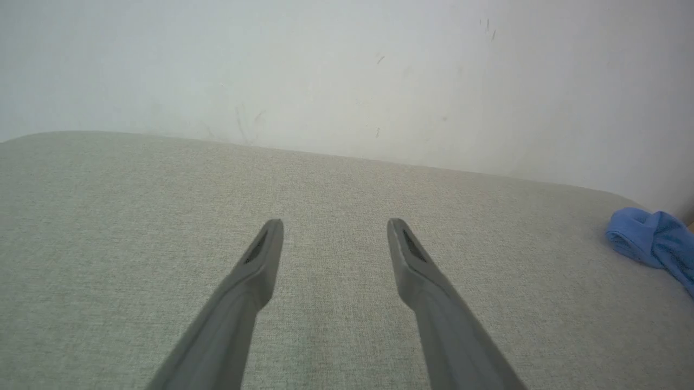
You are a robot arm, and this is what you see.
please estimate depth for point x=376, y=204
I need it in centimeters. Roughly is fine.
~30 cm
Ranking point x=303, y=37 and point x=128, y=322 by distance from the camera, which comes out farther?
point x=303, y=37
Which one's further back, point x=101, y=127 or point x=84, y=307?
point x=101, y=127
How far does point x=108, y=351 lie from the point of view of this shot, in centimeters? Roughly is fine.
~14 cm
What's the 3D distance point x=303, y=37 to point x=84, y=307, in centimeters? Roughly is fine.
~43 cm
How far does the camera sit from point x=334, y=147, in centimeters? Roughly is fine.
~55 cm
